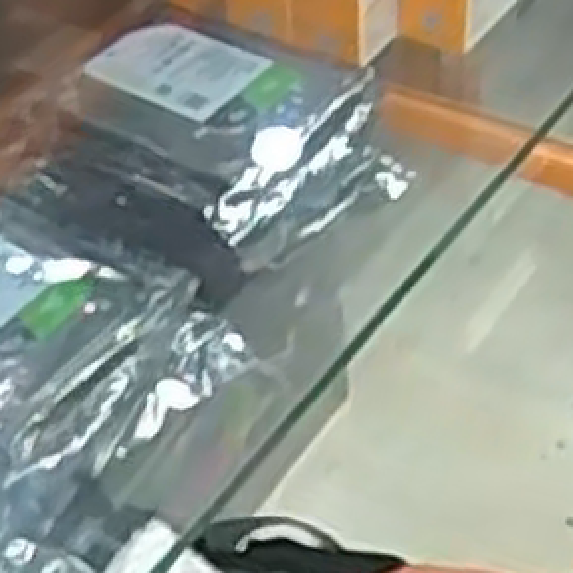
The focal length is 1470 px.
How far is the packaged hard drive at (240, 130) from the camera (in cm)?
77.1
